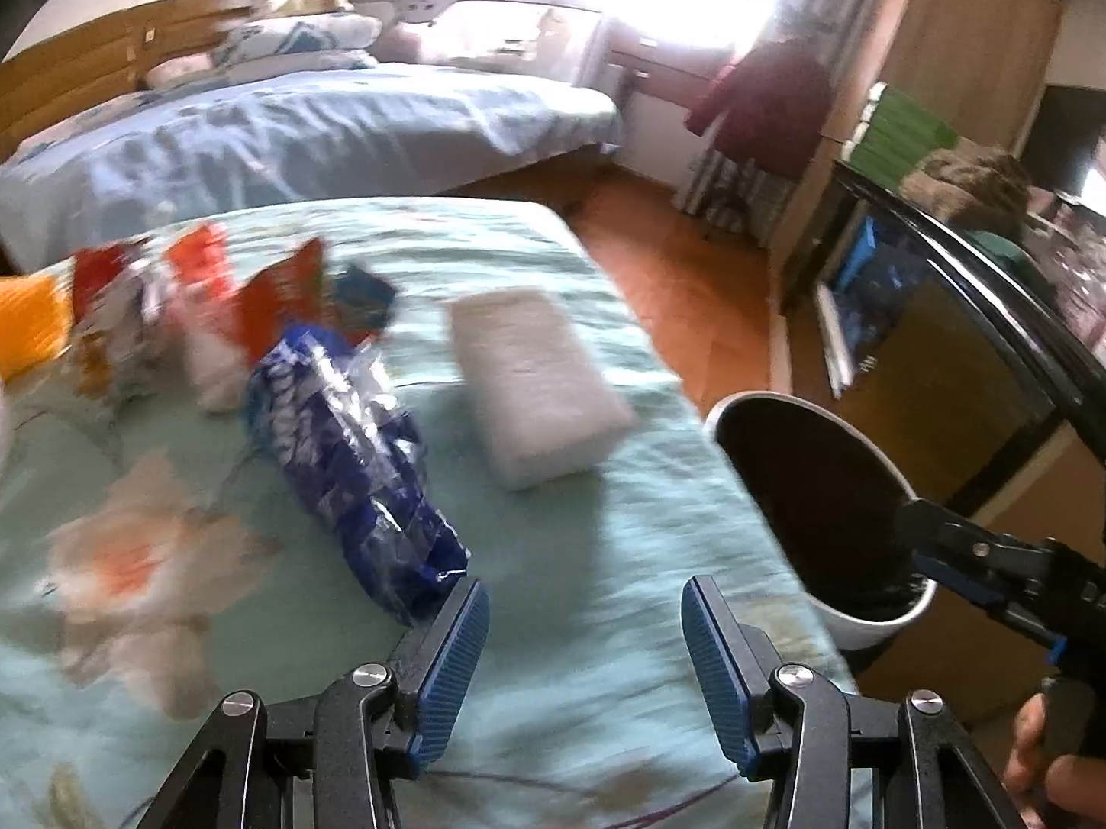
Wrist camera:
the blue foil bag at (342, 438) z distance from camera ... 0.123 metres
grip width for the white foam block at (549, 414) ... 0.049 metres
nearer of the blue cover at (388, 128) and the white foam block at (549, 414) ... The white foam block
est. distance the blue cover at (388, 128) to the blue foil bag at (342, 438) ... 0.691 metres
